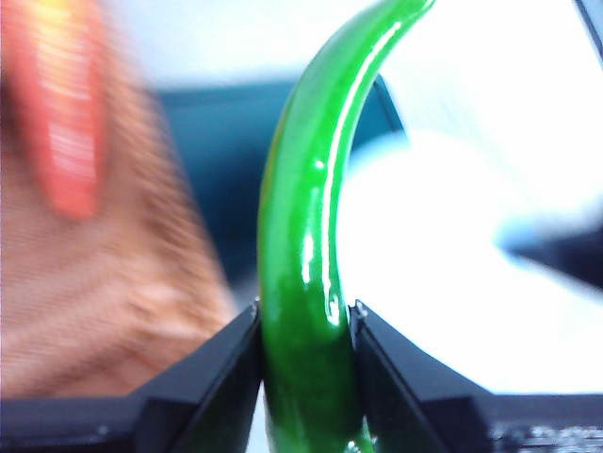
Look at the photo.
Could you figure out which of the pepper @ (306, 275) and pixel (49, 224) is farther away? Pixel (49, 224).
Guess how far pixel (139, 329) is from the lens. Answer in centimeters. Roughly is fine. Approx. 28 centimeters.
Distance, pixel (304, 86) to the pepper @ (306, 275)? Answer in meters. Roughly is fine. Approx. 0.05 meters.
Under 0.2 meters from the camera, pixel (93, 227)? Nope.
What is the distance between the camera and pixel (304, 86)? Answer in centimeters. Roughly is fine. Approx. 12 centimeters.
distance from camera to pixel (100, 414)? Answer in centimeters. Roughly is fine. Approx. 7 centimeters.
